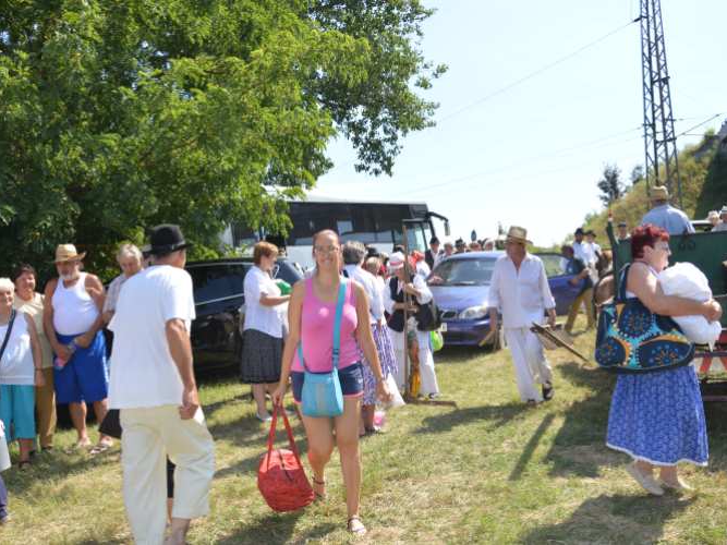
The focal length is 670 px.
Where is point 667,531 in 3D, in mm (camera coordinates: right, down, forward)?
(1721, 1465, 3829)

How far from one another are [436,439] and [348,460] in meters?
2.20

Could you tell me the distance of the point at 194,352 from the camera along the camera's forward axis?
8642 mm

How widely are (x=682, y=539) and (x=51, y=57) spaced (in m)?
6.96

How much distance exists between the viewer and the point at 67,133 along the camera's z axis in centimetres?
697

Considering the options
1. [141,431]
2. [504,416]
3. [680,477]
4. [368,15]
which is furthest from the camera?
[368,15]

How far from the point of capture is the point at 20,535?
441cm

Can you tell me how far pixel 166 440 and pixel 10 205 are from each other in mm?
4057

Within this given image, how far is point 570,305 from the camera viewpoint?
13465mm

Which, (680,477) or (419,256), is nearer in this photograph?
(680,477)

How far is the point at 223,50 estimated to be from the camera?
9209 mm

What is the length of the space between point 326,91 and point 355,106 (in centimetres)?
115

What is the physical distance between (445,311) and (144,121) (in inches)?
222

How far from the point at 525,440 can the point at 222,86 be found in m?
5.52

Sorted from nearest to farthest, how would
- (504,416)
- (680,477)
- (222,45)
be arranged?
(680,477), (504,416), (222,45)

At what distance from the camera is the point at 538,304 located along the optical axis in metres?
7.16

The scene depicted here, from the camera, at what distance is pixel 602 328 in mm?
4334

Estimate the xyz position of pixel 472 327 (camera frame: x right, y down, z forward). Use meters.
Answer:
(1.73, 0.87, 10.70)

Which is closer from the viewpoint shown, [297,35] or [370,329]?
[370,329]

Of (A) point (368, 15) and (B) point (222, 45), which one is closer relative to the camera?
(B) point (222, 45)

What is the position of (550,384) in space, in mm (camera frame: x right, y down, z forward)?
(2026, 1208, 7294)

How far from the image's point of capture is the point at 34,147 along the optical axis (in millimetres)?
6856

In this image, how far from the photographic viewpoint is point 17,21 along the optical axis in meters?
7.97
